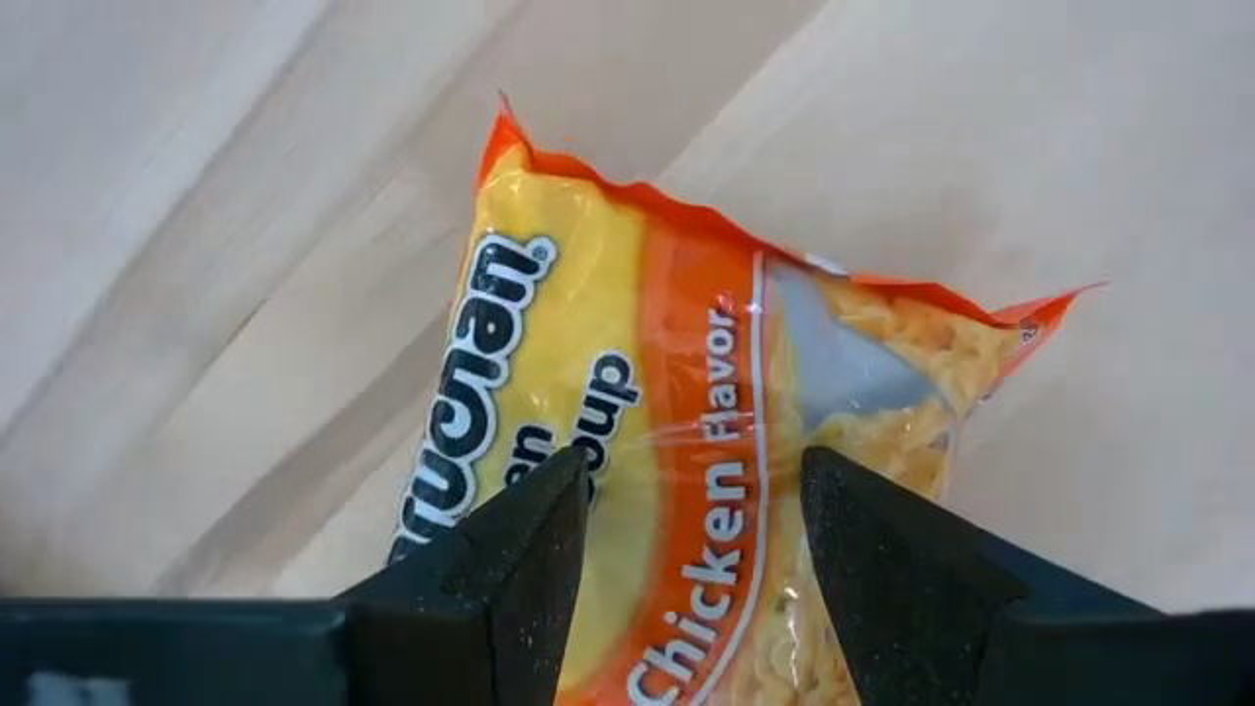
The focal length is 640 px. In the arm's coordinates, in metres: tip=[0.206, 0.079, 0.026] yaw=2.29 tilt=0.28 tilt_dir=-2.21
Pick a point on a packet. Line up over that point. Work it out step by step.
Packet: pixel (663, 344)
Going straight down, the gripper lands at: (691, 470)
Error right in the picture ≈ -0.005 m
Error up in the picture ≈ 0.022 m
Picture right, in the arm's axes = (cos(yaw), sin(yaw)) = (cos(2.29), sin(2.29)) = (-0.659, 0.752)
Picture up, in the arm's axes = (-sin(yaw), cos(yaw)) = (-0.752, -0.659)
Move = error right · picture right + error up · picture up = -0.005 · (-0.659, 0.752) + 0.022 · (-0.752, -0.659) = (-0.013, -0.018) m
Goal = tip + move = (0.206, 0.079) + (-0.013, -0.018) = (0.193, 0.061) m
Length of the move = √((-0.013)² + (-0.018)²) = 0.022 m
Lined up before the move (within 0.02 m)? 0.022 ≥ 0.02, so no
